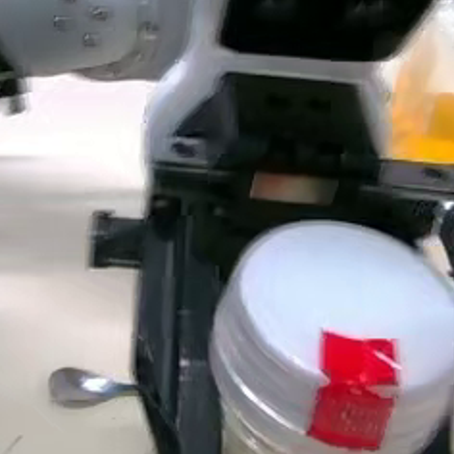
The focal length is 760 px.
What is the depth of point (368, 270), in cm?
11.0
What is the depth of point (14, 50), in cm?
29.3
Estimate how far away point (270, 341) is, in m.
0.100
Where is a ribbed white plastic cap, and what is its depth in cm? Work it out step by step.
Location: (339, 349)
Endpoints: (217, 311), (452, 385)
Span in the image = √((452 − 217)² + (385 − 311)²) = 246 px
Physical span ≈ 3.3 cm
Depth = focal length × physical span / span in the image = 760 × 3.3 / 246 = 10.2 cm
